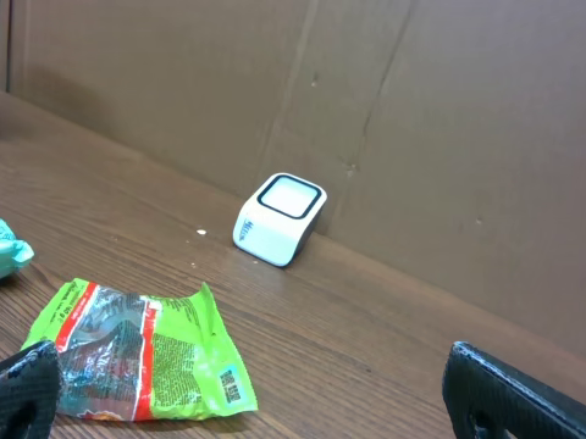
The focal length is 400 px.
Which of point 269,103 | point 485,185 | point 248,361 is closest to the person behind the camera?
point 248,361

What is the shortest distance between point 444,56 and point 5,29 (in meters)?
0.950

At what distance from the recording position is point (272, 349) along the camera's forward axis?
1.253ft

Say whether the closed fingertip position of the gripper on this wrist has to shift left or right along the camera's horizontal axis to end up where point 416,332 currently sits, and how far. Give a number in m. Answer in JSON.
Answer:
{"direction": "right", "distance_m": 0.157}

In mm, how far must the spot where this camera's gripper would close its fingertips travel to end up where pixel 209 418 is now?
234

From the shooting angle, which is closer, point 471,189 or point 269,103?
point 471,189

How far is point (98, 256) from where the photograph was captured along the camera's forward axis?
0.421m

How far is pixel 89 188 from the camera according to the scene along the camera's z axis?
560 millimetres

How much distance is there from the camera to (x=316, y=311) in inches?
18.15

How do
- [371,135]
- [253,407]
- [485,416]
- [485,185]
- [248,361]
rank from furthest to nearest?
[371,135]
[485,185]
[248,361]
[253,407]
[485,416]

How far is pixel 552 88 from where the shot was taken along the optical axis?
0.517 metres

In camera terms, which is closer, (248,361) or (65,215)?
(248,361)

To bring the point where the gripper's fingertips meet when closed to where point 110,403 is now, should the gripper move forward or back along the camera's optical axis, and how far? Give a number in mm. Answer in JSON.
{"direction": "forward", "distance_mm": 159}

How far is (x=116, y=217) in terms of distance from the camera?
0.511 m

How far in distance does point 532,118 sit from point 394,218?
21.5cm

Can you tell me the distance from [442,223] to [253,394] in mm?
411

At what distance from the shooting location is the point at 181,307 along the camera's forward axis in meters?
0.346

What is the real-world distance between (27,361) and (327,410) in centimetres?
30.4

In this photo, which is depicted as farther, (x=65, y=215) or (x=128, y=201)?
(x=128, y=201)

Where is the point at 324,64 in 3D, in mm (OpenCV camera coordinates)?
(46, -236, 607)

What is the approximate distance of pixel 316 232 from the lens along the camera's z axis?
672mm

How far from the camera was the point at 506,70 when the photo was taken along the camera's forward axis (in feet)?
1.736

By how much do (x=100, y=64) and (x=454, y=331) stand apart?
31.12 inches

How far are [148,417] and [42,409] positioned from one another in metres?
0.206

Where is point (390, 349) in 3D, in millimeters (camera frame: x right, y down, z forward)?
(104, 141, 441)

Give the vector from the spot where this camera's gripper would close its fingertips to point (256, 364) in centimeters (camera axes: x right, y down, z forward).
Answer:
(-2.3, 9.6, 26.3)

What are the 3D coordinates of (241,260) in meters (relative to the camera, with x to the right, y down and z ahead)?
(-0.068, 0.053, 0.513)
